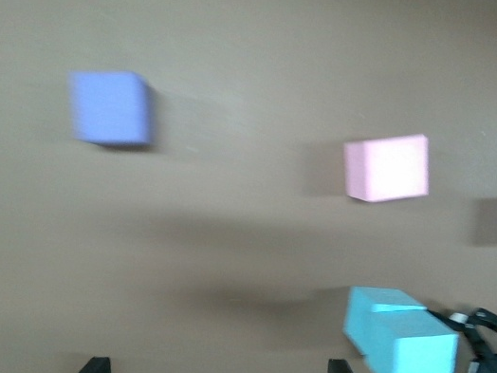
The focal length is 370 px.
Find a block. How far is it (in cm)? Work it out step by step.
Location: (387, 169)
Edge pixels: (345, 174), (427, 164)
Apparent span = √((427 − 345)² + (174 − 164)²) = 83 px
Real span ≈ 8.5 cm
Distance = focal length × real span / apparent span = 370 × 8.5 / 83 = 37.9 cm
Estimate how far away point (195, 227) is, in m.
0.418
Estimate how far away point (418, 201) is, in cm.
43.9
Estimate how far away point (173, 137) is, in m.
0.397
